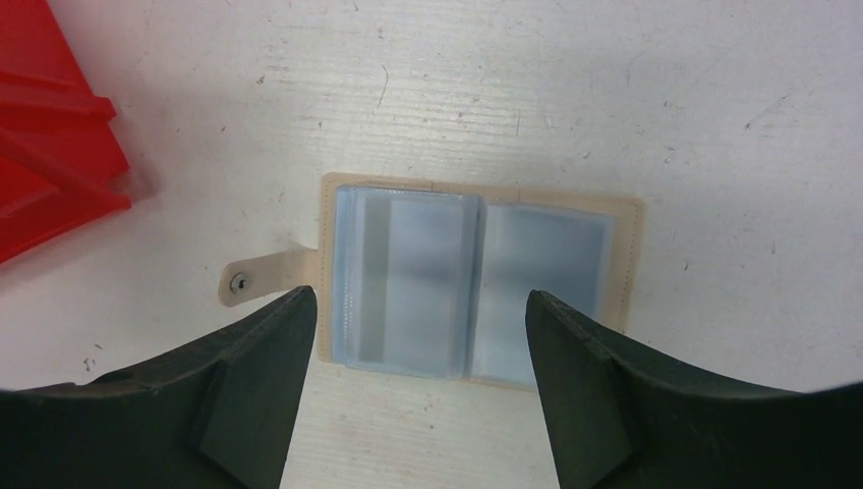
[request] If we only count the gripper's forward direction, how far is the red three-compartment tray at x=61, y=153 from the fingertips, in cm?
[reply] 8.0 cm.
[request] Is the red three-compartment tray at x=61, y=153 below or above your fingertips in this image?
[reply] Above.
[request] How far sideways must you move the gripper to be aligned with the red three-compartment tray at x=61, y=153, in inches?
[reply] 6.6 in to the left.
